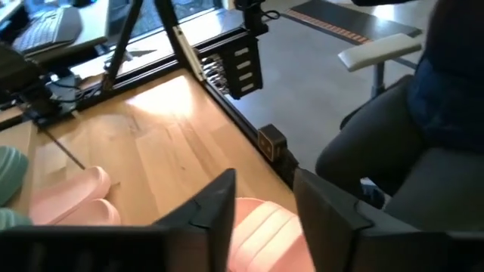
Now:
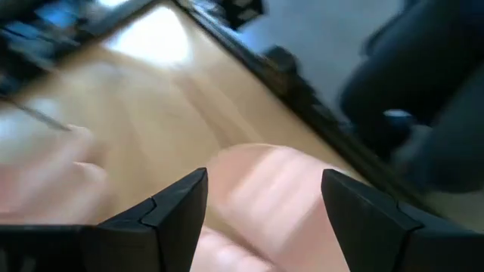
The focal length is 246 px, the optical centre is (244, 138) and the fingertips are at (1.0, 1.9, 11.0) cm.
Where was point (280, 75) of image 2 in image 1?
[271, 147]
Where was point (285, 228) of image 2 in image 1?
[267, 263]
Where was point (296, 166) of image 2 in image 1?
[278, 217]
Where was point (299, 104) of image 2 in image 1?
[284, 170]
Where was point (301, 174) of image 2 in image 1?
[281, 222]
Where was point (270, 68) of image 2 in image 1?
[264, 139]
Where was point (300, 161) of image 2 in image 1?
[280, 213]
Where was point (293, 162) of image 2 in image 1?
[275, 214]
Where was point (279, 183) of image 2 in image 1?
[264, 230]
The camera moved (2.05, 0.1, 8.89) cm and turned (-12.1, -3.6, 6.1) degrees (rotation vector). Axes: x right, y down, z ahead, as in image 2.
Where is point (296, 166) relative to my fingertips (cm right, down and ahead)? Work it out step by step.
Match in image 1: (278, 217)
Lens distortion: small
Without the rotation = (278, 217) rotated by (12.1, 3.6, -6.1) degrees = (297, 159)
Parallax in y = 159 - 166 = -7 px, too small to triangulate
Estimated depth ≈ 23.2 cm
Right of the camera = (x - centre x) × depth / focal length = (296 - 244) × 23.2 / 246 = 4.9 cm
Down from the camera = (y - centre y) × depth / focal length = (166 - 138) × 23.2 / 246 = 2.6 cm
From the fingertips = (right, down, depth) - fingertips = (4.9, 2.6, 23.2) - (1.0, 1.9, 11.0) = (3.9, 0.7, 12.2) cm
If I closed now, would that point be between the fingertips? no
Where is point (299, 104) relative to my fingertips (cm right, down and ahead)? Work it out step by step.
Match in image 1: (284, 170)
Lens distortion: small
Without the rotation = (284, 170) rotated by (12.1, 3.6, -6.1) degrees = (300, 113)
Parallax in y = 113 - 104 = 9 px, too small to triangulate
Estimated depth ≈ 31.2 cm
Right of the camera = (x - centre x) × depth / focal length = (299 - 244) × 31.2 / 246 = 7.0 cm
Down from the camera = (y - centre y) × depth / focal length = (104 - 138) × 31.2 / 246 = -4.3 cm
From the fingertips = (right, down, depth) - fingertips = (7.0, -4.3, 31.2) - (1.0, 1.9, 11.0) = (6.0, -6.2, 20.2) cm
If I closed now, would that point be between the fingertips? no
